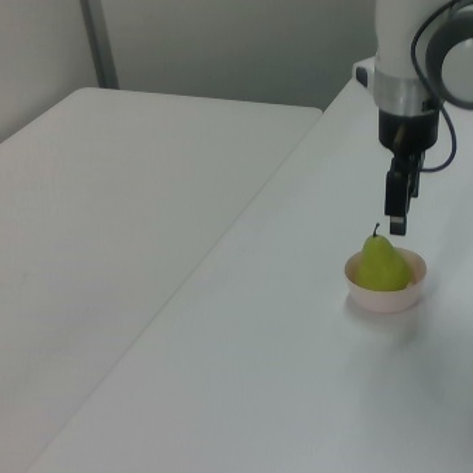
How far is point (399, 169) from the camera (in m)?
1.05
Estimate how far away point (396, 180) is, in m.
1.04
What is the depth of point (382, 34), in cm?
96.9
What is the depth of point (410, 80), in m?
0.98
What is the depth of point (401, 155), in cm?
105.6
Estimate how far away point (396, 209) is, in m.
1.07
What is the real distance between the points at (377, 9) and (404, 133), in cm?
15.0
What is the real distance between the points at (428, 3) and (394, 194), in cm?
23.1
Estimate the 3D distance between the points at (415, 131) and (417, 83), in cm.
6.6
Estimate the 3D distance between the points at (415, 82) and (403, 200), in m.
0.15
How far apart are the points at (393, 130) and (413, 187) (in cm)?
8.2
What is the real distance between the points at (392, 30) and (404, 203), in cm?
21.0
